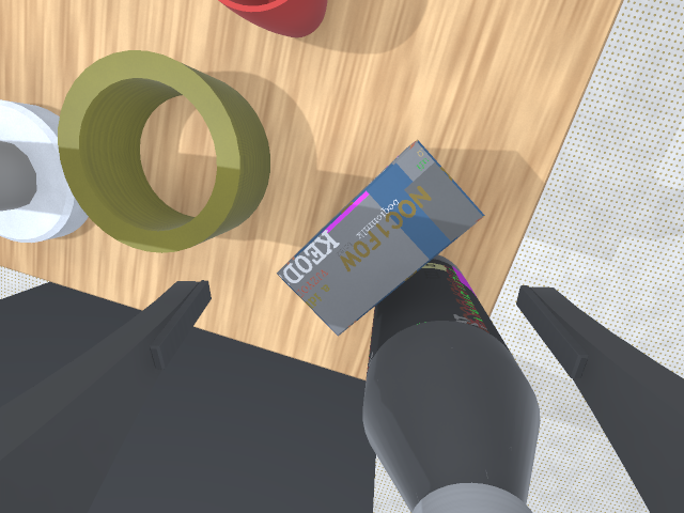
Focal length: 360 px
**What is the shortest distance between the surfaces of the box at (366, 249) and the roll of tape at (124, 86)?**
42 millimeters

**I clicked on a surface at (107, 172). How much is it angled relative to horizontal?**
90°

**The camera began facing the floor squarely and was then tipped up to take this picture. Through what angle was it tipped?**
17°

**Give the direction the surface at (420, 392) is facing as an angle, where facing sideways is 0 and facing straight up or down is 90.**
25°

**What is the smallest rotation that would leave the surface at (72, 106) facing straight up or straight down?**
0°

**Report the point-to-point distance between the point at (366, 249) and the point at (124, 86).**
155 millimeters

